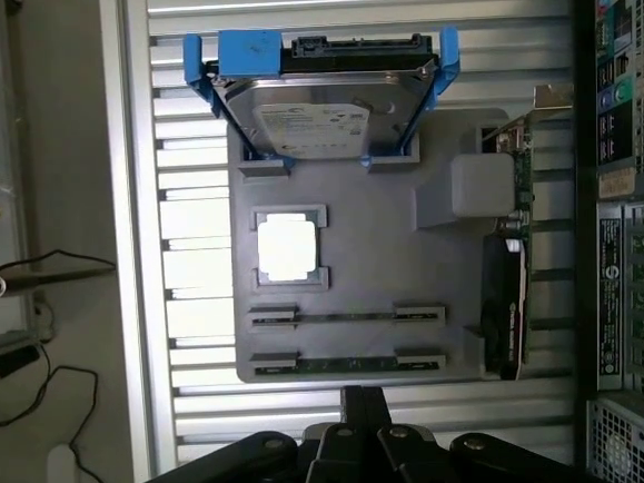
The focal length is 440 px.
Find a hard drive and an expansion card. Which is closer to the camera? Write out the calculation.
Hard drive: at (319, 112), depth ≈ 22.7 cm
Expansion card: at (506, 318), depth ≈ 27.0 cm
Depths: 22.7 < 27.0
Closer to the camera: hard drive
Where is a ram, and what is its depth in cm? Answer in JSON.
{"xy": [346, 364], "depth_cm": 33.1}
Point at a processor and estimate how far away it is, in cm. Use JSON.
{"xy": [287, 246], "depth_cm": 32.5}
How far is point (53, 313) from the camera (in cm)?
121.6
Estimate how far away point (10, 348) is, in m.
1.055
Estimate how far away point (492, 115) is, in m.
0.337
